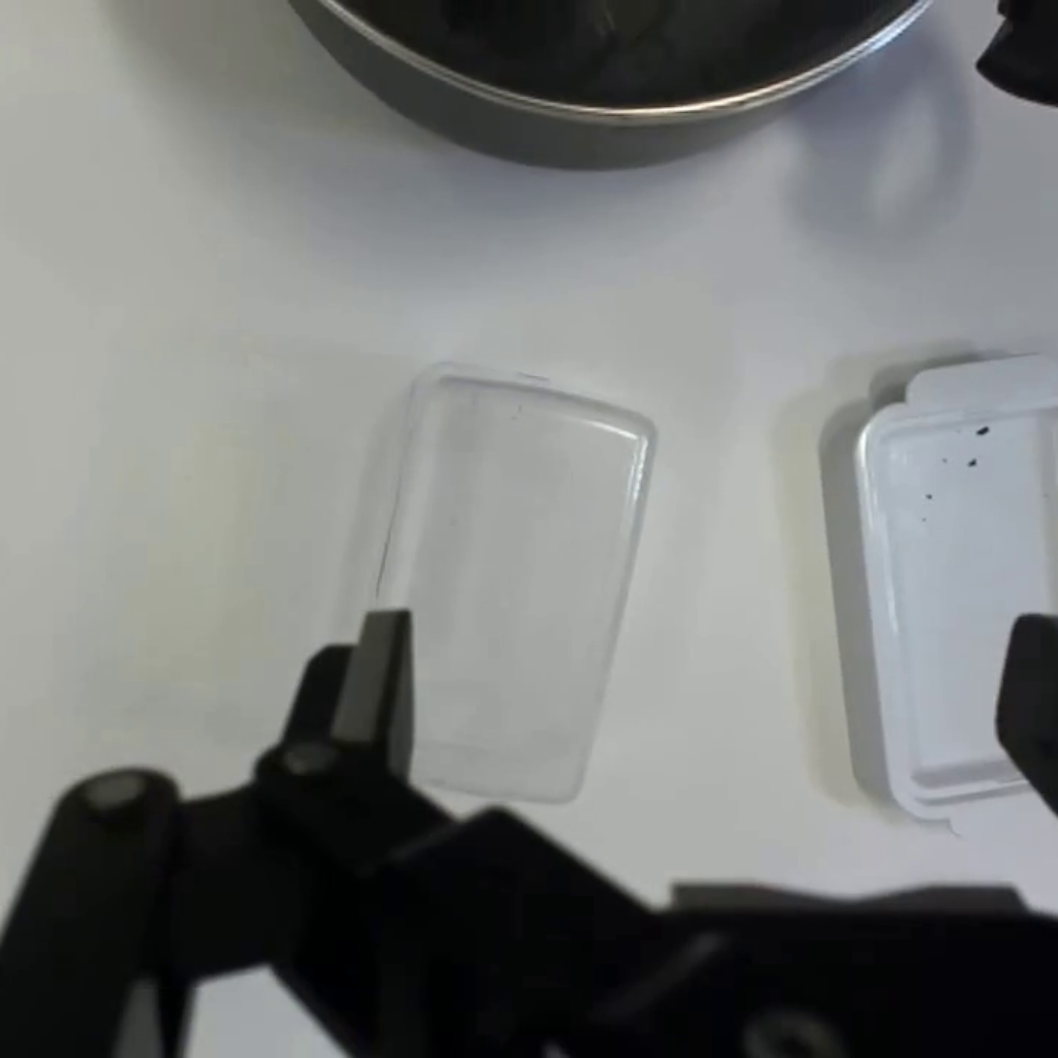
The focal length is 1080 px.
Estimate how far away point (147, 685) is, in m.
0.416
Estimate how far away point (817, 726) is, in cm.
42.7
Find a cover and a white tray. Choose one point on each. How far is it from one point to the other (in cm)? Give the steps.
Cover: pixel (519, 579), depth: about 41.7 cm
White tray: pixel (974, 579), depth: about 42.3 cm
Gap across the image: about 17.9 cm
Depth gap = 42.3 - 41.7 = 0.6 cm
Distance = sqrt(gap across the image^2 + depth gap^2) = sqrt(17.9^2 + 0.6^2) = 17.9 cm
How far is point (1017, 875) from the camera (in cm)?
43.7
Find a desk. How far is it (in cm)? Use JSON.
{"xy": [2, 369], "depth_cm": 40.2}
